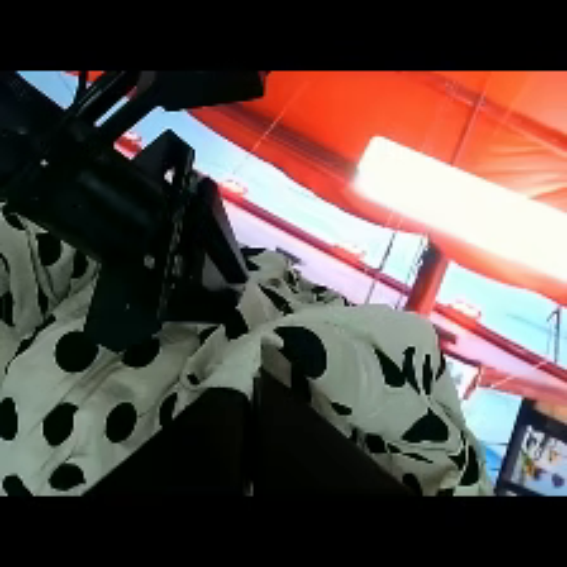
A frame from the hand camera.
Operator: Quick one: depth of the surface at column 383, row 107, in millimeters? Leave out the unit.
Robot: 484
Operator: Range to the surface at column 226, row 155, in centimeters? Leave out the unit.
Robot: 50.6
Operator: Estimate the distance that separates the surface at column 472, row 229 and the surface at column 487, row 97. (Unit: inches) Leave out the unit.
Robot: 4.4
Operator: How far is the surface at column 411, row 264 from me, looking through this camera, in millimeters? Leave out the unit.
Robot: 467
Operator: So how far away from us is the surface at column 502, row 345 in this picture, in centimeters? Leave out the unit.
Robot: 45.4
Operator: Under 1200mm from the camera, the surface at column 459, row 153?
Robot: Yes.
